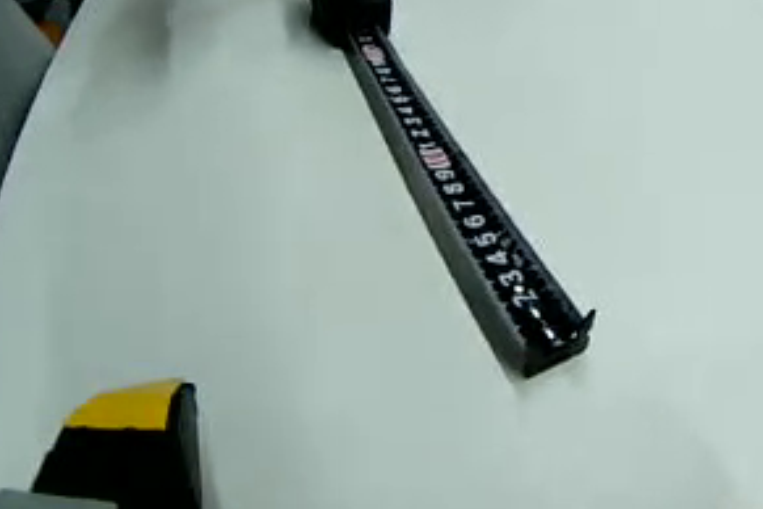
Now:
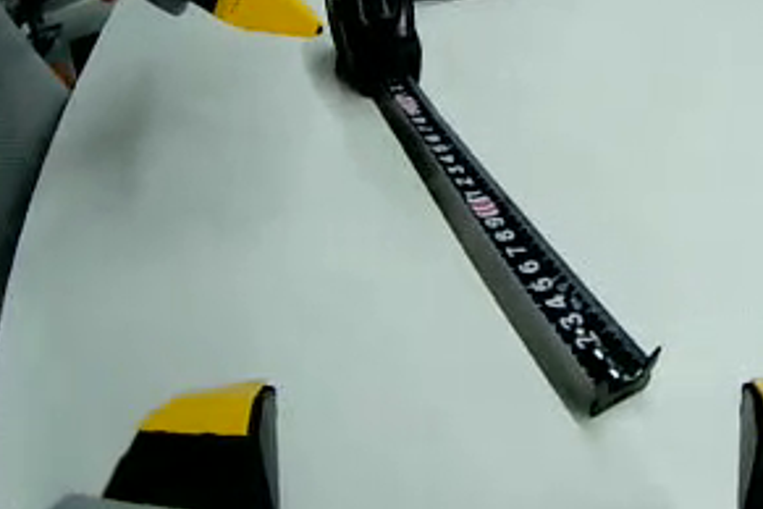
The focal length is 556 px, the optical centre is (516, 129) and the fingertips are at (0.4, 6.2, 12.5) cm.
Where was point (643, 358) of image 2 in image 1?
[579, 319]
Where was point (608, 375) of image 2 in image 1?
[542, 335]
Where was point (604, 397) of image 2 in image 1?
[538, 359]
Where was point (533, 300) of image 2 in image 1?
[474, 255]
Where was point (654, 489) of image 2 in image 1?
[583, 457]
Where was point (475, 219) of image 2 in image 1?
[426, 171]
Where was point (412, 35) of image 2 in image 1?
out of view
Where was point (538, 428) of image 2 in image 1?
[473, 391]
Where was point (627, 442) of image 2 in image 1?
[560, 405]
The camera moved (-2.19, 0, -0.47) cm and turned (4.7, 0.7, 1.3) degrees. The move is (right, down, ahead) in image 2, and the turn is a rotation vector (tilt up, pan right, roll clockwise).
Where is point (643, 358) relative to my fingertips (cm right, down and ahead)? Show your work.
Same point in image 1: (579, 319)
Lens distortion: too large to triangulate
Estimated depth ≈ 16.9 cm
Right of the camera ≈ 4.2 cm
Down from the camera ≈ 7.5 cm
From the fingertips = (right, down, depth) - fingertips = (4.2, 7.5, 16.9) - (0.4, 6.2, 12.5) = (3.8, 1.3, 4.4) cm
Would closing now pinch that exact spot? no
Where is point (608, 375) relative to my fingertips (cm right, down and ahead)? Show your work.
Same point in image 1: (542, 335)
Lens distortion: too large to triangulate
Estimated depth ≈ 16.4 cm
Right of the camera ≈ 2.9 cm
Down from the camera ≈ 7.8 cm
From the fingertips = (right, down, depth) - fingertips = (2.9, 7.8, 16.4) - (0.4, 6.2, 12.5) = (2.5, 1.6, 3.9) cm
Would closing now pinch that exact spot? no
